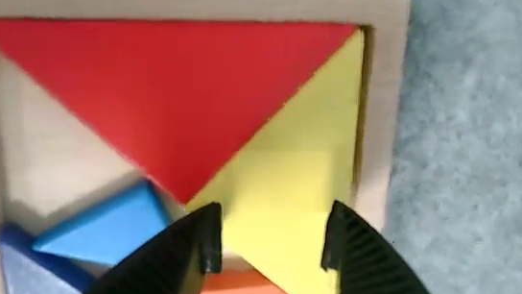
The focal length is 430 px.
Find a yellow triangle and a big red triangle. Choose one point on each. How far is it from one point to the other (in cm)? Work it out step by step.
Yellow triangle: at (278, 187), depth ≈ 12.5 cm
Big red triangle: at (174, 92), depth ≈ 11.2 cm
Difference across the image ≈ 3.8 cm
Depth difference = 12.5 - 11.2 = 1.3 cm
Distance = sqrt(difference across the image^2 + depth difference^2) = sqrt(3.8^2 + 1.3^2) = 4.0 cm
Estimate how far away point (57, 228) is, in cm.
12.1
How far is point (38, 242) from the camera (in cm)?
12.0
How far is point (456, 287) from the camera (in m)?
0.161
